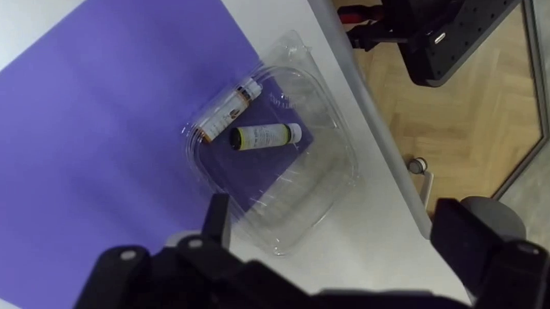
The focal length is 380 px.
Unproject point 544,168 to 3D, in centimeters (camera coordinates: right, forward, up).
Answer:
(171.2, 245.3, -9.3)

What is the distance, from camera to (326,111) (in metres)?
0.457

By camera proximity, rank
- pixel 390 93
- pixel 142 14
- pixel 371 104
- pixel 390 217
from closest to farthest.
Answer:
1. pixel 142 14
2. pixel 371 104
3. pixel 390 217
4. pixel 390 93

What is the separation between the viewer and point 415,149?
69.59 inches

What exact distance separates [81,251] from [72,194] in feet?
0.193

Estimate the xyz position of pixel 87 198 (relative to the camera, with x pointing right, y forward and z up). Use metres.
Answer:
(-0.174, 0.343, -0.041)

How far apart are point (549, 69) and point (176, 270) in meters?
2.594

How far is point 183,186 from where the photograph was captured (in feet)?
1.274

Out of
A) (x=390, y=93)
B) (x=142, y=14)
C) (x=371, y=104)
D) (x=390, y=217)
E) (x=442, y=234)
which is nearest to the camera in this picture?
(x=442, y=234)

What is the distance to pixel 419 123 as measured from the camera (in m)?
1.721

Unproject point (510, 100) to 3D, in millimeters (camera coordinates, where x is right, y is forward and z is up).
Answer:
(1231, 2029, 282)

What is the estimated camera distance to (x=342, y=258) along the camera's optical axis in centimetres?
54.8

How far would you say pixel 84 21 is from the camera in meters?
0.306

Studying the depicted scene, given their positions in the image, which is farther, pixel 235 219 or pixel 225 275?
pixel 235 219

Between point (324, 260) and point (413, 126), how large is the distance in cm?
133.1

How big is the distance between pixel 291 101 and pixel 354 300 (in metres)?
0.347

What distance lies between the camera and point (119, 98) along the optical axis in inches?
13.16

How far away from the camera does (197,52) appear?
0.359 metres

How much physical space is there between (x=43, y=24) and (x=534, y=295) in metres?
0.343

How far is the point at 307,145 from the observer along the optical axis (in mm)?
457

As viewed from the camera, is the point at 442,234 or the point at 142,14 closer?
the point at 442,234

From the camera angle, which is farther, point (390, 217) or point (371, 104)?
point (390, 217)

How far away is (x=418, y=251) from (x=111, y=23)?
0.571 meters
